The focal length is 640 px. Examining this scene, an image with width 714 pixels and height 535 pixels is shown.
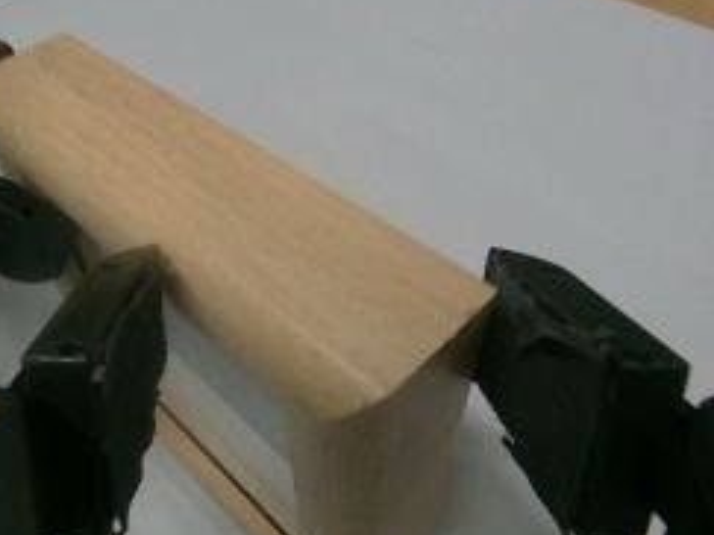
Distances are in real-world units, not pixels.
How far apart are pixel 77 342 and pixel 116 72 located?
0.10 m

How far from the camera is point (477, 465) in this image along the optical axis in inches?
7.98

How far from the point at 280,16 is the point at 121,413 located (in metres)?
0.37

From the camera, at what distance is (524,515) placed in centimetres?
19.3

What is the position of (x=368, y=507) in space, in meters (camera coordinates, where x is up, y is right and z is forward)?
(-0.036, 0.001, 0.096)

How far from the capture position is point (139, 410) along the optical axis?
0.260 feet

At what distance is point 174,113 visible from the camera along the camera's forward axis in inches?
5.19

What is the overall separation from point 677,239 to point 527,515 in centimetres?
13.5

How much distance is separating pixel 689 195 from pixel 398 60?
0.526 ft

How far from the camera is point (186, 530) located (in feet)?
0.60

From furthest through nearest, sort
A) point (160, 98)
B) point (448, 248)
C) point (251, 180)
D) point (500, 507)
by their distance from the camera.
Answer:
1. point (448, 248)
2. point (500, 507)
3. point (160, 98)
4. point (251, 180)

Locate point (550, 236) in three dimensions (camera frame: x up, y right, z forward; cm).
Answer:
(1.2, 7.6, 27.0)

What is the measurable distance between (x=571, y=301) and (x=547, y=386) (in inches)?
0.45

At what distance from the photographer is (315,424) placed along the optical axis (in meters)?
0.08

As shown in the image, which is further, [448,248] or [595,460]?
[448,248]

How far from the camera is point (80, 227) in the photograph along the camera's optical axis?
14.0 cm

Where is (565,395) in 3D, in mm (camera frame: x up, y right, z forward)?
(-15, 24, 79)

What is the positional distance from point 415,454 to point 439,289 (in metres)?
0.03

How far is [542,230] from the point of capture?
0.27 metres

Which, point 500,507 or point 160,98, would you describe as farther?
point 500,507

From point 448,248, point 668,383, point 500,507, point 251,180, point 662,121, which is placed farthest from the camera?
point 662,121

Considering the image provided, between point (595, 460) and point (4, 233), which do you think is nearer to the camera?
point (595, 460)

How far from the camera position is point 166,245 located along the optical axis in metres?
0.10
